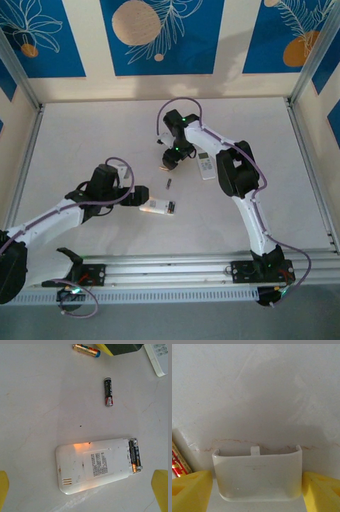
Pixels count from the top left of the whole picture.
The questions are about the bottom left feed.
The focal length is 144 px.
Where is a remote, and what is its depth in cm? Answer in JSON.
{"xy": [95, 464], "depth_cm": 16.8}
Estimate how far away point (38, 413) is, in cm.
16.7
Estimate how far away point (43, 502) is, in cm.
15.4
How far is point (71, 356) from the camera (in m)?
0.20
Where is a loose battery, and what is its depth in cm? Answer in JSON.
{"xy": [108, 392], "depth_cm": 21.0}
